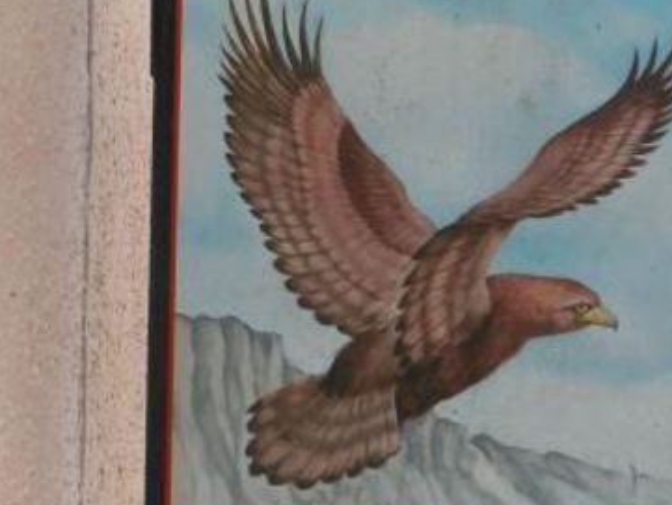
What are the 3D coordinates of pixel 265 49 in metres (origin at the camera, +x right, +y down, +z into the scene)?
(-0.15, -0.42, 13.87)

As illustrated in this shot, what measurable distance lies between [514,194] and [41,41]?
4.34 feet

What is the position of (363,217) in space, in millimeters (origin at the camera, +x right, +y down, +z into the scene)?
(57, -72, 13716)

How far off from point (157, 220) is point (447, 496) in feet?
2.88

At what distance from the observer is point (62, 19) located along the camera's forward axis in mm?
14901

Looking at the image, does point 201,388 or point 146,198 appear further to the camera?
point 146,198

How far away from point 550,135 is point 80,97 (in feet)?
5.43

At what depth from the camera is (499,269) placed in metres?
13.6

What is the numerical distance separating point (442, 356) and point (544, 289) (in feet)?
0.82

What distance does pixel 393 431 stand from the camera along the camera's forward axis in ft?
44.3

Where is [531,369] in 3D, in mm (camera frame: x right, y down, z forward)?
(396, 238, 13612)

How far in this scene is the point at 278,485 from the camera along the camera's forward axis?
1348 centimetres

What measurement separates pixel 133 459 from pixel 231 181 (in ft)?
6.37

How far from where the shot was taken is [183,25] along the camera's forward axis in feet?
45.9

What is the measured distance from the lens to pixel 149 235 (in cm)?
1493

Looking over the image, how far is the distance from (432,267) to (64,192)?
4.36ft

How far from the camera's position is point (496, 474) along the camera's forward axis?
13.4m

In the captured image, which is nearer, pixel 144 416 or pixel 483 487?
pixel 483 487

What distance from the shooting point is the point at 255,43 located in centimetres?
1387

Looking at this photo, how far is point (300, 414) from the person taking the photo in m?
13.6
